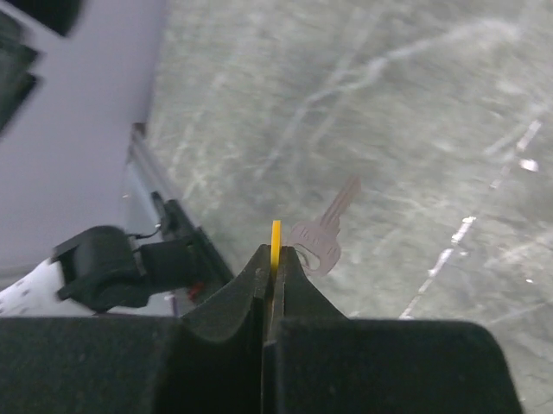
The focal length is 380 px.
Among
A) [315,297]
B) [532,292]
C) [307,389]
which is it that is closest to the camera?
[307,389]

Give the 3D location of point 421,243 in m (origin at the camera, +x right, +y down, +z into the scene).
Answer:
(0.094, 0.024, 0.239)

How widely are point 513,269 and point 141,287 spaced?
0.354 meters

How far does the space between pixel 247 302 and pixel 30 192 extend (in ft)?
2.222

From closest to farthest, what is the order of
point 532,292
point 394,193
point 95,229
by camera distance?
point 532,292
point 394,193
point 95,229

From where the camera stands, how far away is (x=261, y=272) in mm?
108

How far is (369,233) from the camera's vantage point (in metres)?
0.272

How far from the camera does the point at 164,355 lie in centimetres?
3.2

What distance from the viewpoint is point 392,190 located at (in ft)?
0.835

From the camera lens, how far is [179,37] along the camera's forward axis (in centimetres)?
50.6

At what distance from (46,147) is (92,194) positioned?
0.396ft

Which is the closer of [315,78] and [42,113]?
[315,78]

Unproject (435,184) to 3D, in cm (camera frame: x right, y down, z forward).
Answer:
(9.9, -1.4, 22.9)

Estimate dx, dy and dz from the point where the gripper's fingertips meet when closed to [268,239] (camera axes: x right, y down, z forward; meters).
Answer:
(-0.008, 0.014, 0.223)

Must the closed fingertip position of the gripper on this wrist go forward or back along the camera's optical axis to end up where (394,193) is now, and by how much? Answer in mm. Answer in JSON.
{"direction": "forward", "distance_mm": 104}

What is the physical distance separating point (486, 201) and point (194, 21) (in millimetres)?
410

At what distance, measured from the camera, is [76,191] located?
2.211ft

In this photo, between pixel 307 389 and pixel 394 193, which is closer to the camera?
pixel 307 389

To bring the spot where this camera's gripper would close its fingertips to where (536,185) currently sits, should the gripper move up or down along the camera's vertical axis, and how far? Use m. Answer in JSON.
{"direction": "up", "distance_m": 0.029}

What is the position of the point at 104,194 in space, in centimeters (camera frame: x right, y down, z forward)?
(-31.8, -2.3, 70.8)

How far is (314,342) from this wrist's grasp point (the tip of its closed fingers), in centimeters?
11.8

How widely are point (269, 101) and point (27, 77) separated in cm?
19.7

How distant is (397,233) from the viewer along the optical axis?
0.253 m

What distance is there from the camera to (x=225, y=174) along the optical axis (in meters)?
0.430

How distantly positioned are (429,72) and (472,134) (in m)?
0.049

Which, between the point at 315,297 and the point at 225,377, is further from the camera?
the point at 315,297

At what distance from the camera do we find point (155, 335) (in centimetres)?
3.3
